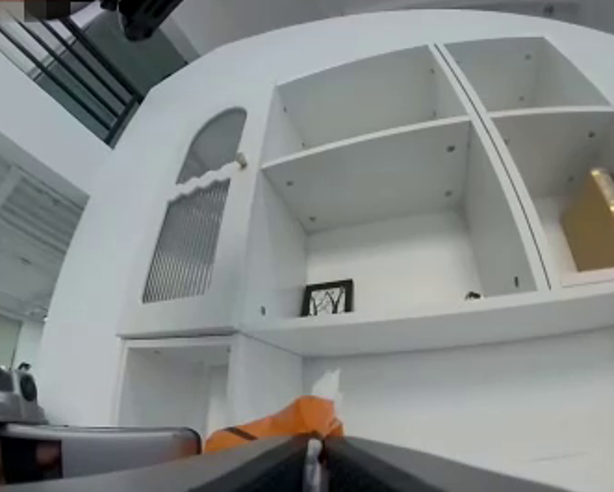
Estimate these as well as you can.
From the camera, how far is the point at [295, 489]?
Approximately 79 millimeters.
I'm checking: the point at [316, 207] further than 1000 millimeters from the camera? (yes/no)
no
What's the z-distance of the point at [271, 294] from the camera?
About 478 millimeters from the camera.
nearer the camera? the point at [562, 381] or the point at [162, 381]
The point at [562, 381], it seems.
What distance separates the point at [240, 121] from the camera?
About 650 millimeters.
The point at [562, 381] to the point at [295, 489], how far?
About 532 millimeters apart.
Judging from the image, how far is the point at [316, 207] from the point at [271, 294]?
Around 231 millimeters, point to point.
